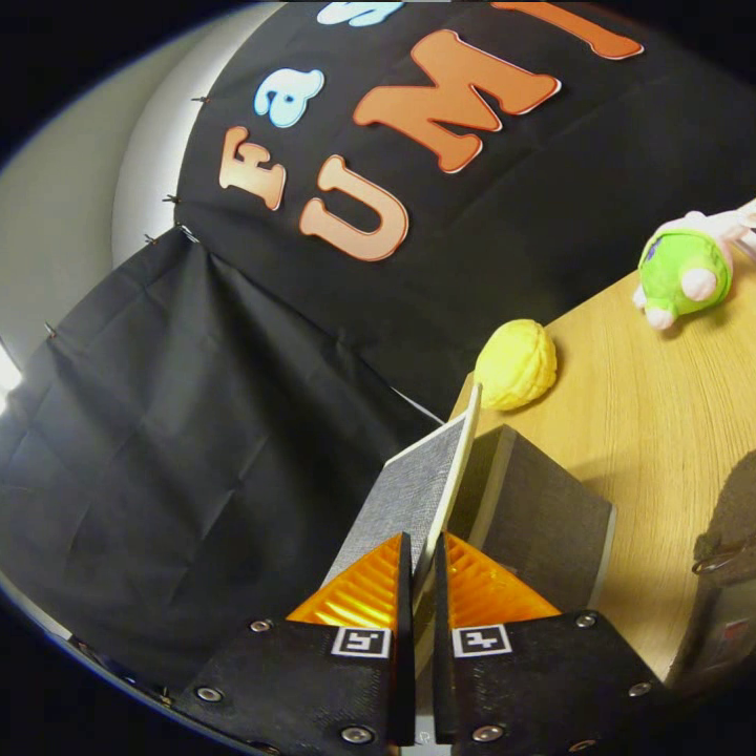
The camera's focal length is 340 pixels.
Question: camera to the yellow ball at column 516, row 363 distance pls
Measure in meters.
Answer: About 0.516 meters.

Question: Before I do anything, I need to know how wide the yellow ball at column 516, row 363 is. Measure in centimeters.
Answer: About 14.3 centimeters.

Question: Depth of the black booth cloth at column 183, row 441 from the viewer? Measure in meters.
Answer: About 0.838 meters.

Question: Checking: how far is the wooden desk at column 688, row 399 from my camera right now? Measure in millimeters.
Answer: About 286 millimeters.

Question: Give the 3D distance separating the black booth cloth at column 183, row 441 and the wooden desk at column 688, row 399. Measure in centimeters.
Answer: About 115.0 centimeters.

